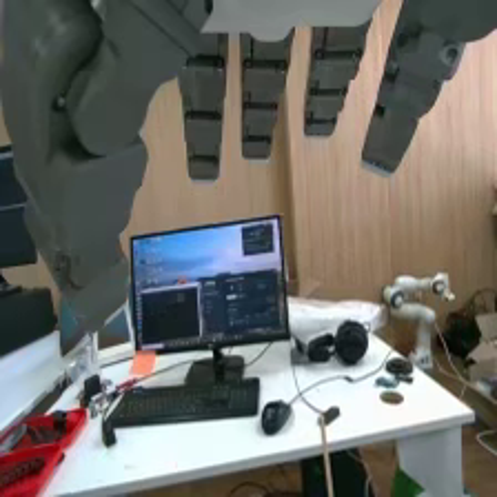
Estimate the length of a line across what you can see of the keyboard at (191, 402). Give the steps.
True size ≈ 43.0 cm
Opposite edges: (115, 409), (259, 397)
Size in the image = sqrt((259 - 115)^2 + (409 - 397)^2) = 144 px
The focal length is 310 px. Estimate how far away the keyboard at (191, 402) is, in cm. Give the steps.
Depth = focal length * true size / size in the image = 310 * 43.0 / 144 = 92.6 cm
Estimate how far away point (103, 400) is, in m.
0.98
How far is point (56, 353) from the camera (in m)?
1.22
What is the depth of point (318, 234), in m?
2.54
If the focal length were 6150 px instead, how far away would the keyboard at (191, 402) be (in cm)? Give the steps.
Depth = focal length * true size / size in the image = 6150 * 43.0 / 144 = 1836.5 cm
